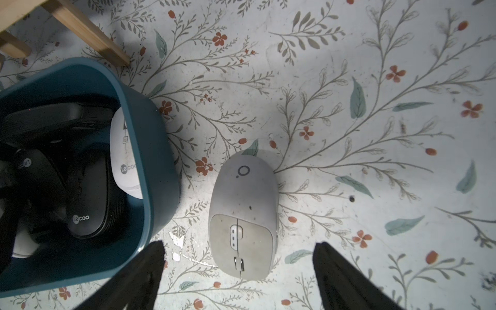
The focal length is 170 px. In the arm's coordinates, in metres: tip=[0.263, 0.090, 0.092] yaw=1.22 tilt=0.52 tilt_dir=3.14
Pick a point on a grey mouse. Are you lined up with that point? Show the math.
Grey mouse: pixel (242, 214)
Where the gripper would land: (253, 221)
Error right in the picture ≈ -0.008 m
Error up in the picture ≈ 0.004 m
Picture right, in the arm's axes = (cos(yaw), sin(yaw)) = (cos(1.22), sin(1.22)) = (0.344, 0.939)
Picture up, in the arm's axes = (-sin(yaw), cos(yaw)) = (-0.939, 0.344)
Move = error right × picture right + error up × picture up = -0.008 × (0.344, 0.939) + 0.004 × (-0.939, 0.344) = (-0.007, -0.006) m
New position = tip + move = (0.263, 0.090) + (-0.007, -0.006) = (0.256, 0.084) m
Distance to move = √((-0.007)² + (-0.006)²) = 0.009 m
Lined up (within 0.02 m)? 0.009 < 0.02, so yes
